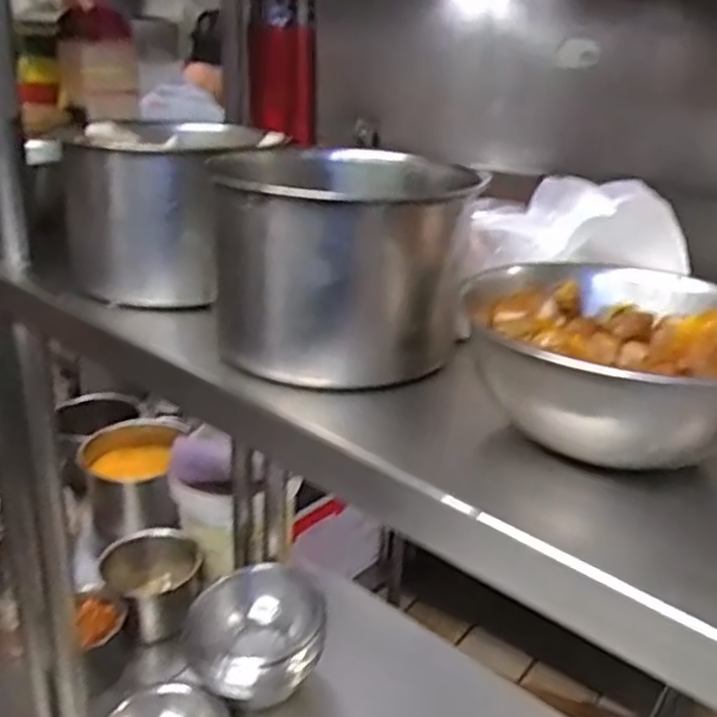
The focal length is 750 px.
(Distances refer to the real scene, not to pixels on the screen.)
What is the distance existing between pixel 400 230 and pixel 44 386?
0.438 metres

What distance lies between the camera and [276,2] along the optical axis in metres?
0.643

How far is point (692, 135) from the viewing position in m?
2.293

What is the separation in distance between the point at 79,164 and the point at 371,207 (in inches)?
10.36

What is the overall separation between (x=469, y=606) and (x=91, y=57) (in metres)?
1.815

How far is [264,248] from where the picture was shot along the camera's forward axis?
17.07 inches

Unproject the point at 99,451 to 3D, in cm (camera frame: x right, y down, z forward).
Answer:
(-44.8, 16.1, 129.2)

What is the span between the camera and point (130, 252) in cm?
56.0

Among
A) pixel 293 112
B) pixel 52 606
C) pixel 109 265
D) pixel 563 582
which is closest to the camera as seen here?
pixel 563 582

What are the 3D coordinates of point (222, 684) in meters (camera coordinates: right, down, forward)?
(-0.158, 0.381, 0.872)

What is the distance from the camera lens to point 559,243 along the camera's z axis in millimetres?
512

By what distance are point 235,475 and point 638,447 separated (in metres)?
0.733

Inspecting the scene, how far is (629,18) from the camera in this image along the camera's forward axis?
87.00 inches

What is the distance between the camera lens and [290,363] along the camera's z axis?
45.4 cm

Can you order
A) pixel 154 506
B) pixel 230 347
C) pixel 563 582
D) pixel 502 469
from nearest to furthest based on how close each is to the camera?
pixel 563 582, pixel 502 469, pixel 230 347, pixel 154 506

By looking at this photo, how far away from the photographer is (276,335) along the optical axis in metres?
0.455

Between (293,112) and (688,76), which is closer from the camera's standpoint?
(293,112)

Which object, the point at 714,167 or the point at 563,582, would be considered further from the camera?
the point at 714,167

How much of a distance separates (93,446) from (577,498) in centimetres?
106.7

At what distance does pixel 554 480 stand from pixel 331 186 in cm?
24.9

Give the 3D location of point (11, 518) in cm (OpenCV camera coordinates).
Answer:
(-38.5, 17.8, 83.0)

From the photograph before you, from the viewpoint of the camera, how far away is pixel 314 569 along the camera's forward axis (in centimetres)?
121.5
